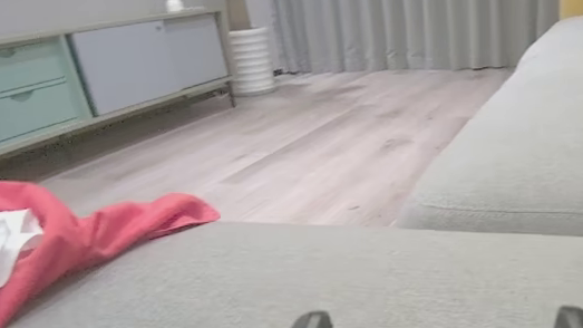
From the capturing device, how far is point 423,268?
359 millimetres

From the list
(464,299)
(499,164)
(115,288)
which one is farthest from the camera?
(499,164)

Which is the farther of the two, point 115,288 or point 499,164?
point 499,164

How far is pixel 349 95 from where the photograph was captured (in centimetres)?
323.1

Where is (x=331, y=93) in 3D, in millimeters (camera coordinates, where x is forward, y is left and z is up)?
(3364, -240, 400)

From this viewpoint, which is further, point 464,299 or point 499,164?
point 499,164

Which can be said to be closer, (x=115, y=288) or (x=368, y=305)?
(x=368, y=305)

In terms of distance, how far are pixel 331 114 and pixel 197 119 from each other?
0.725 m

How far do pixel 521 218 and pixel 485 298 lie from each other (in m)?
0.283

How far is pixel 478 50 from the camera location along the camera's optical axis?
11.801ft

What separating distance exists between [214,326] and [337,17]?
3868mm

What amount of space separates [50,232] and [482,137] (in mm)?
537

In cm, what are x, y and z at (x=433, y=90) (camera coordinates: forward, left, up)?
(305.2, -76.2, 40.5)

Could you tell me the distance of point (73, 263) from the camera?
447 mm

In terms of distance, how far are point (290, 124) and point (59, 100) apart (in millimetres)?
901

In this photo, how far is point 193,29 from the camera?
306.5 centimetres

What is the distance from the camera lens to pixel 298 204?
166.5 centimetres

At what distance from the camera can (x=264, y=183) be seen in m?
1.908

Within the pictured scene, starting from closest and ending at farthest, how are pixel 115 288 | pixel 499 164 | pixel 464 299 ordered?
pixel 464 299 < pixel 115 288 < pixel 499 164

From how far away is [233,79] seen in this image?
3.506 meters

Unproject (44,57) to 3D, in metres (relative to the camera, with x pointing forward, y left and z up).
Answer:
(2.393, 0.870, 0.362)

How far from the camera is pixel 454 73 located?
3543 millimetres

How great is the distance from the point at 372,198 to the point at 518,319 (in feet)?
4.414
